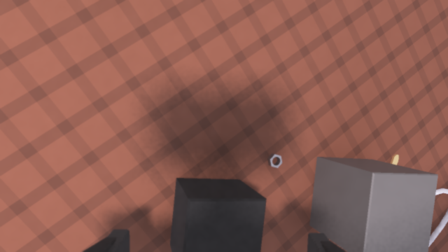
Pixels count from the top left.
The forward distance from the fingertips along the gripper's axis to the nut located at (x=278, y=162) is 3 in.
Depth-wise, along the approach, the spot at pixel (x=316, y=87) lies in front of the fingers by 4 in.
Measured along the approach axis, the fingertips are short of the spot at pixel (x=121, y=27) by 2 in.
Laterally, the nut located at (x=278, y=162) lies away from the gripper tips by 2 in right.
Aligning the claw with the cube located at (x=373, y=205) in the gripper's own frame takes 4 in right and 0 in up.
